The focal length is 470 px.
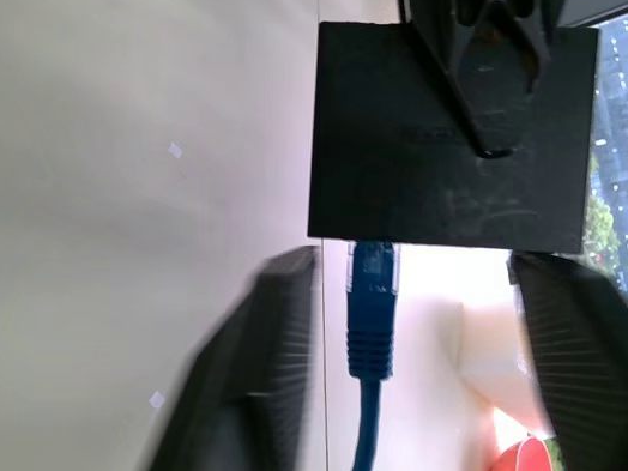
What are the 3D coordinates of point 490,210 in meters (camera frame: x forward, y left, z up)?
(0.093, -0.035, 0.005)

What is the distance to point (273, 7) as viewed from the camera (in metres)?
0.280

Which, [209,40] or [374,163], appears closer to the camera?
[374,163]

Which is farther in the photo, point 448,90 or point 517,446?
point 517,446

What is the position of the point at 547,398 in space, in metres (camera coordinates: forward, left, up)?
(0.079, -0.040, -0.028)

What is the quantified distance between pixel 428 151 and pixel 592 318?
0.136ft

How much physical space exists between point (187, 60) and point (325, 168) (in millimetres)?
146

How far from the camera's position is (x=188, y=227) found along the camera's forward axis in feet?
0.616

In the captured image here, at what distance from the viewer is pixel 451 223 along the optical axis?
0.306 ft

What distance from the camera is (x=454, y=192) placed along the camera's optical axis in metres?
0.093

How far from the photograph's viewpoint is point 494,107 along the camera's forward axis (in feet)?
0.294

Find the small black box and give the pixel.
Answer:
(451, 140)

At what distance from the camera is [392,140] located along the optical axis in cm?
9.1

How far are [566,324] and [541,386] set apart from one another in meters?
0.014

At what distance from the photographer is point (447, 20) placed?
81 mm

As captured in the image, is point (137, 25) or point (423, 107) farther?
point (137, 25)

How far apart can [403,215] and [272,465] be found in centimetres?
5.0

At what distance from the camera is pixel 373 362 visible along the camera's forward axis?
0.342ft
